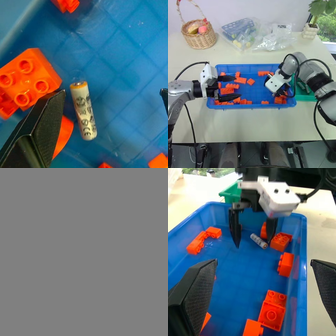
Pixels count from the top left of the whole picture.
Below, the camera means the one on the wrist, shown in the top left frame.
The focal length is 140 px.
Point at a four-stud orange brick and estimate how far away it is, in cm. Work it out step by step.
Location: (22, 83)
Endpoints: (4, 65), (31, 105)
Apparent size = √((31 - 4)² + (105 - 65)²) = 48 px
Actual size ≈ 3.0 cm
Depth = focal length × actual size / apparent size = 140 × 3.0 / 48 = 8.8 cm
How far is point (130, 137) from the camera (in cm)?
14.2
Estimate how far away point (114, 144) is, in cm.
14.2
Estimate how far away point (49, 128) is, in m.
0.07
